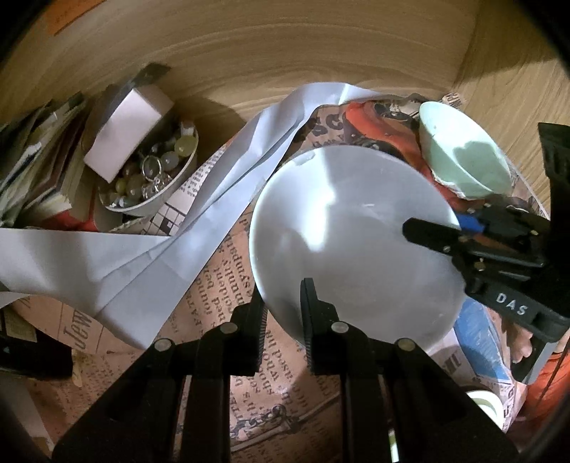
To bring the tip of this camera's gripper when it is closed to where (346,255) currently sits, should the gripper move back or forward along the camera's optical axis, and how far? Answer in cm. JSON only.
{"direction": "forward", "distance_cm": 2.6}

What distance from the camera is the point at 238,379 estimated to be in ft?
0.388

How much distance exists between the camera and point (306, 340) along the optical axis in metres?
0.082

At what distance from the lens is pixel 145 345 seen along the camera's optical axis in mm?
123

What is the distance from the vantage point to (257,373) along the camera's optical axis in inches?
4.76

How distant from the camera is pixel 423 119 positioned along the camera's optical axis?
18.0 cm

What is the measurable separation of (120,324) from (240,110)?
238 mm

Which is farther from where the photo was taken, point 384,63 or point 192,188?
point 384,63

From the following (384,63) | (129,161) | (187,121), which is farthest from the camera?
(384,63)

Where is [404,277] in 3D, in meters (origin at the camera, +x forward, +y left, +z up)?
(0.143, -0.090, -0.036)

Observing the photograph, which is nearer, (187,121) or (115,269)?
(115,269)

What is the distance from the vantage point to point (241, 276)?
0.500 ft

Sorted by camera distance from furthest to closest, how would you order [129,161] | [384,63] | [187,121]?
[384,63] > [187,121] > [129,161]

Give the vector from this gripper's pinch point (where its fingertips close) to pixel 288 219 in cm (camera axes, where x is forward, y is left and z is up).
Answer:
(1.3, -0.3, 4.1)

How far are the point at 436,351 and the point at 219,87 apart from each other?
0.306 metres

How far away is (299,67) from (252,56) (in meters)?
0.054

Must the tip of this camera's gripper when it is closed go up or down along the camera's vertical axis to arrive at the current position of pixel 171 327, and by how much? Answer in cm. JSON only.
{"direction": "down", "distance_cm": 3.7}

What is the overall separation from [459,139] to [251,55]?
278mm

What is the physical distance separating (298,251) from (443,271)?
0.344 feet

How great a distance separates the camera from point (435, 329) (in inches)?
4.03

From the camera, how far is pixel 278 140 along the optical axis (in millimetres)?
196

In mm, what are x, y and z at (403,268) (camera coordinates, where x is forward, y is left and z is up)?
(146, -90, -30)

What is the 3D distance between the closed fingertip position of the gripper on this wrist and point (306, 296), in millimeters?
29

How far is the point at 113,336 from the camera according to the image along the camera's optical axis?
11.5 cm

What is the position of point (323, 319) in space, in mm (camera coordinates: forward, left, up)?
(85, -16, -38)

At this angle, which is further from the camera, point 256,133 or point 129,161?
point 256,133

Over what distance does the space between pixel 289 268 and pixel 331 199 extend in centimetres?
6.1
